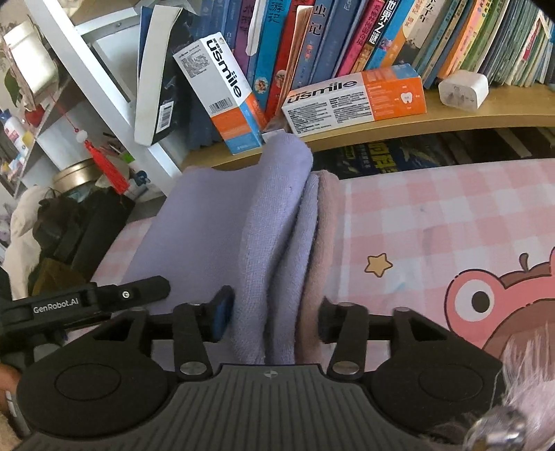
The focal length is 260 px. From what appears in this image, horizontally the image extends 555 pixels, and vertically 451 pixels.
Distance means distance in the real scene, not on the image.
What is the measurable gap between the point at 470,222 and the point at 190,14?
0.34 meters

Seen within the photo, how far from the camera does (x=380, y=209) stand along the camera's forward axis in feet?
0.66

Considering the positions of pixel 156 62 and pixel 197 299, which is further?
pixel 156 62

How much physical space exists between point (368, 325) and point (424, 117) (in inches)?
8.33

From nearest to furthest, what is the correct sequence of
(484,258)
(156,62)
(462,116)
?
(484,258) < (462,116) < (156,62)

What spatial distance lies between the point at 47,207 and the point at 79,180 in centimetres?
9.9

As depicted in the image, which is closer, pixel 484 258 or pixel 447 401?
pixel 447 401

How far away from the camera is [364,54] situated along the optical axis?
0.21 meters

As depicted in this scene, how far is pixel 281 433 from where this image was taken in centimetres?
3.7

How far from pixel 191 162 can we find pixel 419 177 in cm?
29.4

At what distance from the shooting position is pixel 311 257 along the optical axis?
130 millimetres

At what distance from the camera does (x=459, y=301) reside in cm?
12.4

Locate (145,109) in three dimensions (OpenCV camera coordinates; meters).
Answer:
(-0.132, -0.131, 0.235)

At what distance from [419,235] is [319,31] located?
0.22 meters

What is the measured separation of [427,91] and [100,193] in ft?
1.90

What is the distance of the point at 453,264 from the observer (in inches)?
5.54

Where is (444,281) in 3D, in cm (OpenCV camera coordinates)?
(11.4, 3.3, 13.7)

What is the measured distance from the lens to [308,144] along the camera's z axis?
25.5 centimetres

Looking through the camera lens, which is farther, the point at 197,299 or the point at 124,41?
the point at 124,41

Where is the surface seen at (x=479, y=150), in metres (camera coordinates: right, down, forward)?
(0.303, -0.116, 0.266)

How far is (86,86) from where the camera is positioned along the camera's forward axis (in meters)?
0.22

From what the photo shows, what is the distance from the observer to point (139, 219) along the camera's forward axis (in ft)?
1.48

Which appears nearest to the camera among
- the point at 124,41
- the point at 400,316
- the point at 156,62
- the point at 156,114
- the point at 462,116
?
the point at 400,316
